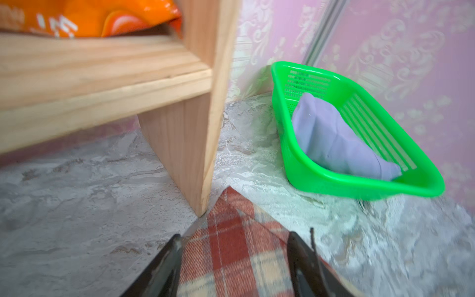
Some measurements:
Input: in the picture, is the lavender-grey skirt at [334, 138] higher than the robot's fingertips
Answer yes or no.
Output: yes
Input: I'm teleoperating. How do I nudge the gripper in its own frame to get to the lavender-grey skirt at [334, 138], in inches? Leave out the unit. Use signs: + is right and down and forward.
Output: [7.1, 1.6, 8.5]
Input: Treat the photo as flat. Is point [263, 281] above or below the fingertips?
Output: below
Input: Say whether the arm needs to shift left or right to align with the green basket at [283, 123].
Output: right
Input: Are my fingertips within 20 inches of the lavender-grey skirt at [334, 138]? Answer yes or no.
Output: yes
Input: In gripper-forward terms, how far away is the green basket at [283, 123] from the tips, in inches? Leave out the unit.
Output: 8.4
